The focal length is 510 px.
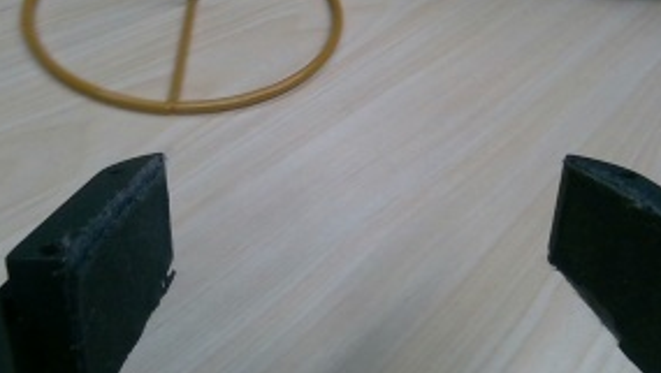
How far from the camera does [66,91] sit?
212 mm

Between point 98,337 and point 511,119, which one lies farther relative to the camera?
point 511,119

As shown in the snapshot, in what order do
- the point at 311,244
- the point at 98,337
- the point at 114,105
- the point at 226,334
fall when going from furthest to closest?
1. the point at 114,105
2. the point at 311,244
3. the point at 226,334
4. the point at 98,337

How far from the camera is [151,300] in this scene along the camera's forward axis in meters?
0.091

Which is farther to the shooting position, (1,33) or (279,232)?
(1,33)

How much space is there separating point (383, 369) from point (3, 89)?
191 mm

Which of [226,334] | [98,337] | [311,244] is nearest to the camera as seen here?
[98,337]

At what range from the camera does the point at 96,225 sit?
72 millimetres

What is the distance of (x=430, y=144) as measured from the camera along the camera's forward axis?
22.5 centimetres

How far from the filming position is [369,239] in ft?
0.628

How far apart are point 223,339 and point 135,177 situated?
3.58 inches

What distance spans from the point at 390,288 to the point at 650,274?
110mm

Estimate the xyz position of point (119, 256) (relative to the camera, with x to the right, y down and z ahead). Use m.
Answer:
(-0.033, 0.011, 0.077)

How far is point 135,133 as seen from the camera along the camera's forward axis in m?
0.205

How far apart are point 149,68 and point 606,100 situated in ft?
0.757

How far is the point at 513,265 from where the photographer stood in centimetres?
19.4

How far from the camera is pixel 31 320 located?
0.066 meters

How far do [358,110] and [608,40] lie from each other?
0.175m

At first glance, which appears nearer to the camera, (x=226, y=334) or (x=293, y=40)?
(x=226, y=334)

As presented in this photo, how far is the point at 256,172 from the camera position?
0.202 meters

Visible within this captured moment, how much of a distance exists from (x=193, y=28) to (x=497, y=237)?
0.576 feet

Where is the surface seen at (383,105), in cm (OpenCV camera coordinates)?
(2.5, -3.8, 23.6)

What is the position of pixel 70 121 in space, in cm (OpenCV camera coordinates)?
(-10.7, -2.7, 20.3)
